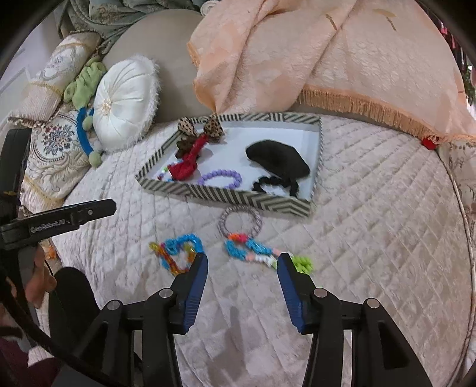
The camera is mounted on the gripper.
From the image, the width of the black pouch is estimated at 2.0 in.
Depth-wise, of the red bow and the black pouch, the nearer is the black pouch.
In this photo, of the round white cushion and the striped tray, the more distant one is the round white cushion.
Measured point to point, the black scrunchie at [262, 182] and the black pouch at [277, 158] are 1.7 in apart.
